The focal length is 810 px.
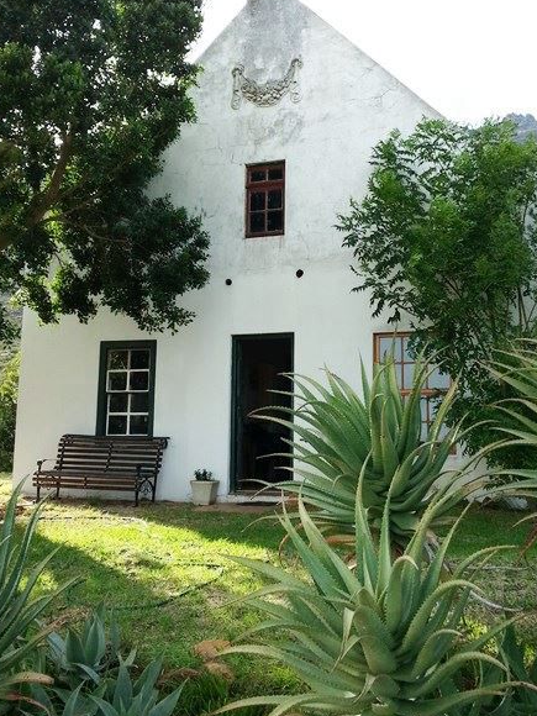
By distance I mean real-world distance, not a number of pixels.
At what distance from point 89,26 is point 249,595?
9398 mm

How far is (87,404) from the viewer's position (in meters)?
12.9

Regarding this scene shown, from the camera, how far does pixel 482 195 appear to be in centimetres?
932

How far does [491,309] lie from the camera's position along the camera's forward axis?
9.73m

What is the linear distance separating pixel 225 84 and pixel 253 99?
586 millimetres

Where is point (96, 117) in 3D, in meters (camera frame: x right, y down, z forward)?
(-2.23, -3.13, 10.48)

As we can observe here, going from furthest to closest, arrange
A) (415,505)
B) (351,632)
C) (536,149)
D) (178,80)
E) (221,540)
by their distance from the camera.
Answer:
(178,80) > (536,149) > (221,540) > (415,505) > (351,632)

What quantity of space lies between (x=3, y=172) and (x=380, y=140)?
199 inches

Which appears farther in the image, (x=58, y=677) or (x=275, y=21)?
(x=275, y=21)

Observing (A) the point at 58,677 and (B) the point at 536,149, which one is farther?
(B) the point at 536,149

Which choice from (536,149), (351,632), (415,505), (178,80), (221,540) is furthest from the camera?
(178,80)

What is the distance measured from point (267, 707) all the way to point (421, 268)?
6.45m

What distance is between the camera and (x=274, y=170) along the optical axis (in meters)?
12.2

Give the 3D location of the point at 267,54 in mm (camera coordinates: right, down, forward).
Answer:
(-18, -4657, 12225)

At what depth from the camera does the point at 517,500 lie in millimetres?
10147

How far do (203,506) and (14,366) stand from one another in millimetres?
10516

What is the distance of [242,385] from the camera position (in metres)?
12.4

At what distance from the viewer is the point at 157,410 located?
12376mm

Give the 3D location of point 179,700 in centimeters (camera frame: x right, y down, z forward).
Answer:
(-42, 162, 388)

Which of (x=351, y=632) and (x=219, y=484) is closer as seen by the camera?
(x=351, y=632)

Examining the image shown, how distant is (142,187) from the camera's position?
11771 mm

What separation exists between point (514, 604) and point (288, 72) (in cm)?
922

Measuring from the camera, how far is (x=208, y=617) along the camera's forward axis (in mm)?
5199
